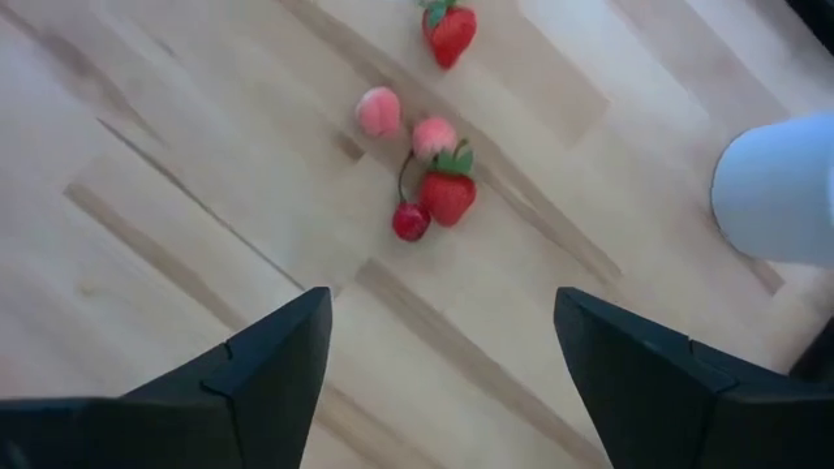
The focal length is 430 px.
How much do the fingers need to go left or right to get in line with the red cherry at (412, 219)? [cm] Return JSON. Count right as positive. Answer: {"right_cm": -1.4}
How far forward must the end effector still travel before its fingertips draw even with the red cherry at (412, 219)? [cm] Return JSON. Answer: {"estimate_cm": 13.5}
